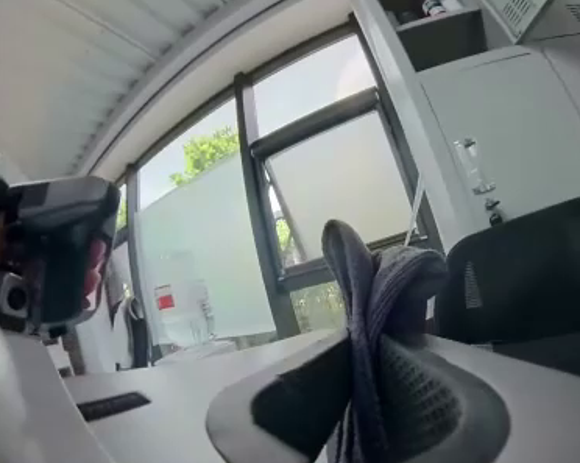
- What's the camera depth reading for the cloth seen at 367,325?
[1] 51 millimeters
[2] 187 millimeters
[3] 97 millimeters
- 3
- Can you tell how far the spot at pixel 431,14 is from the camera?
[1] 118 millimeters
[2] 451 millimeters
[3] 230 millimeters
- 2
- Guess how far the spot at pixel 342,187 is from the lens.
[1] 2653 millimeters
[2] 1336 millimeters
- 2
- how far away is the spot at pixel 566,109 from the cloth seen at 367,325
[1] 561 millimeters
[2] 335 millimeters
- 1
- In this image, which is closer: the spot at pixel 399,220 or the spot at pixel 426,125?
[1] the spot at pixel 399,220
[2] the spot at pixel 426,125
- 2
- Distance, the spot at pixel 426,125 to the spot at pixel 161,194?
[1] 2393 millimeters
[2] 1434 millimeters
- 1
- Estimate the distance from the camera to the spot at pixel 289,201.
[1] 1054 millimeters
[2] 2177 millimeters
[3] 3130 millimeters
[4] 1514 millimeters
- 4
